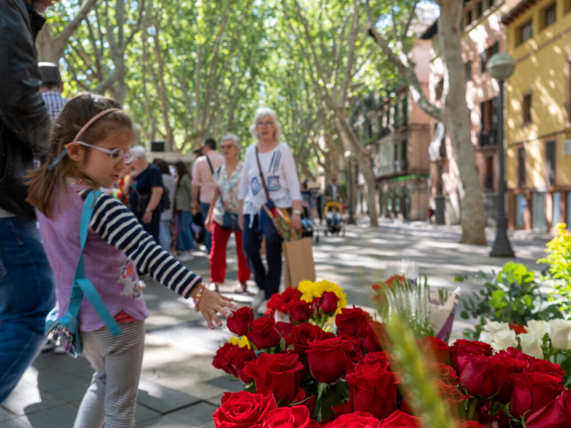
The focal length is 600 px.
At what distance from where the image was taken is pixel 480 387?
123 centimetres

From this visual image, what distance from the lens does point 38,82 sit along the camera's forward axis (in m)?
2.58

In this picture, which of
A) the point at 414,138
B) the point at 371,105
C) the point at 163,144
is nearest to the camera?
the point at 163,144

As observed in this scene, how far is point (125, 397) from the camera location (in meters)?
2.27

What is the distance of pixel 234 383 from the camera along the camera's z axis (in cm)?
362

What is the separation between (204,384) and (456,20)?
12566mm

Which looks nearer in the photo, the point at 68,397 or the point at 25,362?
the point at 25,362

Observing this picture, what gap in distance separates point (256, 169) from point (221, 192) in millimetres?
1198

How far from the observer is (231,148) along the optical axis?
7.42 m

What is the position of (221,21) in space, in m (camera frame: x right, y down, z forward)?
(-2.48, -7.53, 23.31)

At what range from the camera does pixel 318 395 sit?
4.95 feet

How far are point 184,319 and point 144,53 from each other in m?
18.2

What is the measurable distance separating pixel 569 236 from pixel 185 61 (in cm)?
2637

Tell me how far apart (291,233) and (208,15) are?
20007 mm

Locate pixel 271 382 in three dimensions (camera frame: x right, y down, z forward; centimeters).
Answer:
(-3, 38, 136)

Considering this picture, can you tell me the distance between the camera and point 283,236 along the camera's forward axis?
563 centimetres

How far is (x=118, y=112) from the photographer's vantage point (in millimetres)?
2465

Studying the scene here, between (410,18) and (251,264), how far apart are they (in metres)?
13.2

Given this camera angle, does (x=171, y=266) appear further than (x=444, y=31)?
No

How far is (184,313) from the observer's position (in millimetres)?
6069

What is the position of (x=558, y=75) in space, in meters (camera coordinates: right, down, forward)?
(11.44, -5.81, 24.91)

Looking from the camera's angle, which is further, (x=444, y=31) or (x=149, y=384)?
(x=444, y=31)

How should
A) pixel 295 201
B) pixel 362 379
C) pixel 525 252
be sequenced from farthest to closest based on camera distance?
pixel 525 252
pixel 295 201
pixel 362 379
